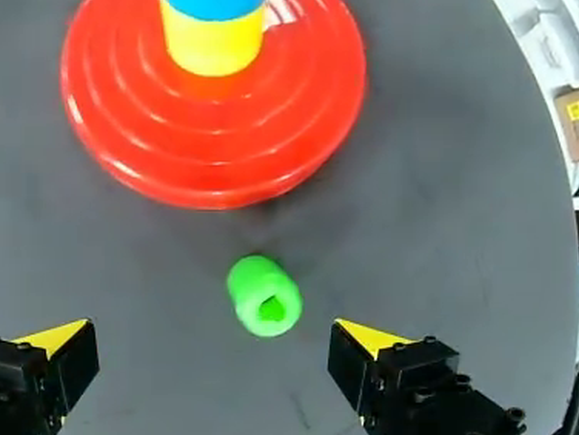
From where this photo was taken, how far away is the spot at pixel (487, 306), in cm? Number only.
20.3
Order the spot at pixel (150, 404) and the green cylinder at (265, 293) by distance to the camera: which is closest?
green cylinder at (265, 293)
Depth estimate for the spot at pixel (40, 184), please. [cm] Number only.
14.2
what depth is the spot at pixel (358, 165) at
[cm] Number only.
18.0
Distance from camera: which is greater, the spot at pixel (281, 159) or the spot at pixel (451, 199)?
spot at pixel (451, 199)
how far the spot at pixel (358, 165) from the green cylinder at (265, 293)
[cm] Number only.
9.8
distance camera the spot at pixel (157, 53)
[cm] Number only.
13.4
